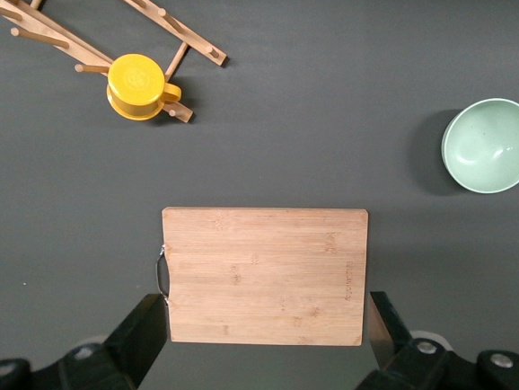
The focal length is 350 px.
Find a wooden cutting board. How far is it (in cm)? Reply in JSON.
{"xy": [262, 276], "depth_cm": 57.5}
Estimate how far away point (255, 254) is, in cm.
56.9
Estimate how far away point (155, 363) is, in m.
0.621
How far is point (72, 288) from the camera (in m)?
0.600
